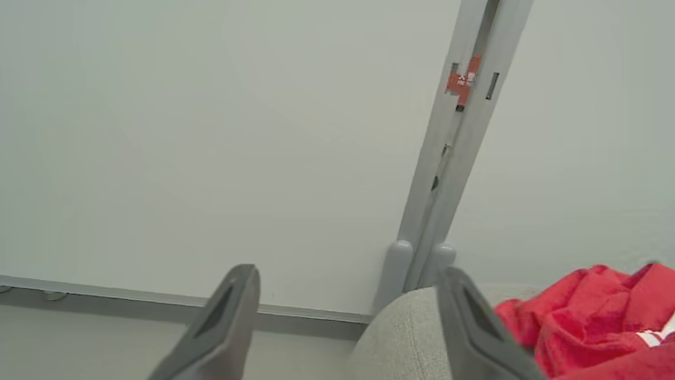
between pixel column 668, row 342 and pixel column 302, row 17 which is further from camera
pixel column 302, row 17
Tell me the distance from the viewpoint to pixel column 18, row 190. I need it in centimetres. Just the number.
61.6
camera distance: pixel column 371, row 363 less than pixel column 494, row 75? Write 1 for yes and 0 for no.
1
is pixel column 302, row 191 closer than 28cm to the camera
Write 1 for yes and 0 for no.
0
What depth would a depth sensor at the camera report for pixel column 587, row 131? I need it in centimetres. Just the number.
62.8
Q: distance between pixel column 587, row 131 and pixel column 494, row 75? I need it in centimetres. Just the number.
16.1
